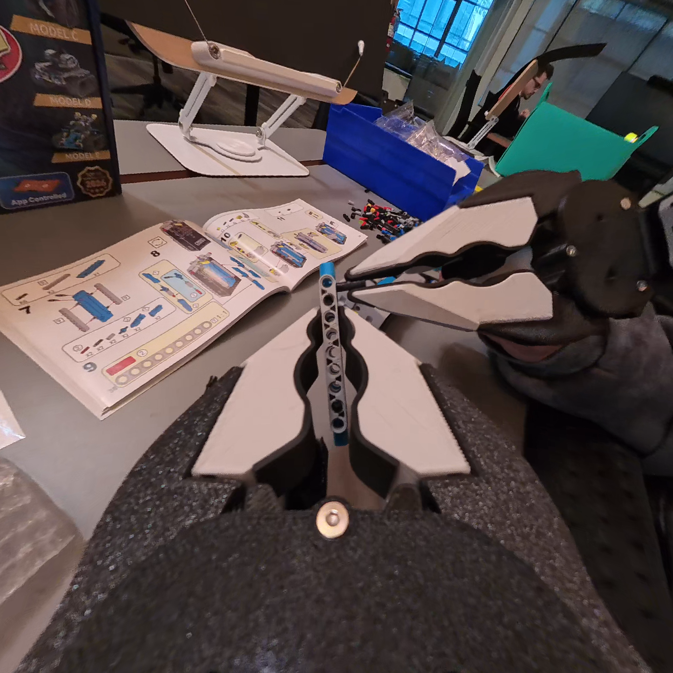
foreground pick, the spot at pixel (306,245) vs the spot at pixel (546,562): the spot at pixel (546,562)
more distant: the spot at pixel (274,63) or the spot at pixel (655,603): the spot at pixel (274,63)
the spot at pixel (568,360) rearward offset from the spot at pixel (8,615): 0.12 meters
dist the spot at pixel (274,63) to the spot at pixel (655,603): 0.58 meters
